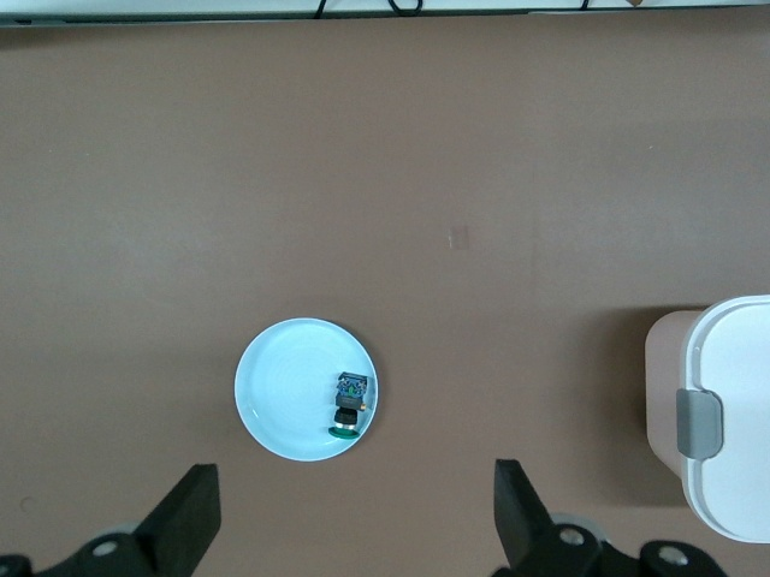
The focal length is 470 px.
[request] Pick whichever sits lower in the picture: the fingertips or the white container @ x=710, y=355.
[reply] The fingertips.
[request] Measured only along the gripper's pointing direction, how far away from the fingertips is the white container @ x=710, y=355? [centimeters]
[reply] Roughly 27.5 cm.
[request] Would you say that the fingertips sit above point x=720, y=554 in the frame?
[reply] Yes.
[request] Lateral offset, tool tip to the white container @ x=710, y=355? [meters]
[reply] Right by 0.316 m.
